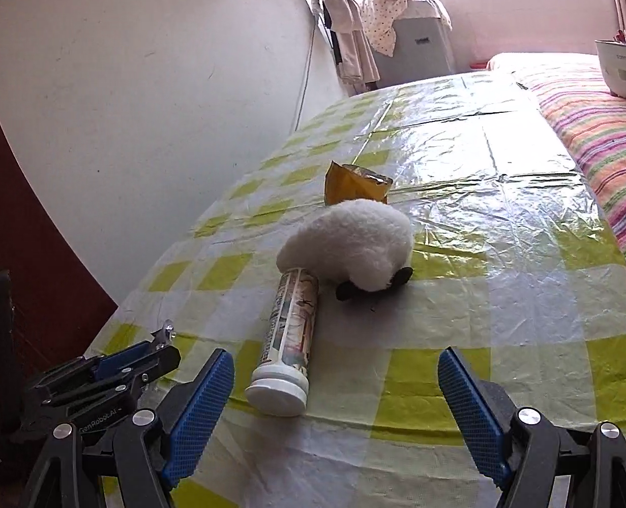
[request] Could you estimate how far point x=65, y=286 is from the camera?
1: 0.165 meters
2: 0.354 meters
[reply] 2
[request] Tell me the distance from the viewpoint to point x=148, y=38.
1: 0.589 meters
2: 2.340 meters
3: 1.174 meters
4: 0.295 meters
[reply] 1
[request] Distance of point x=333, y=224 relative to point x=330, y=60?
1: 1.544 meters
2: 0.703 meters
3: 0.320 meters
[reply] 1
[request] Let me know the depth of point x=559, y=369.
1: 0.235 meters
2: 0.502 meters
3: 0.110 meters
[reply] 3
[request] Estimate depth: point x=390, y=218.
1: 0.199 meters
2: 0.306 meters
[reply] 1
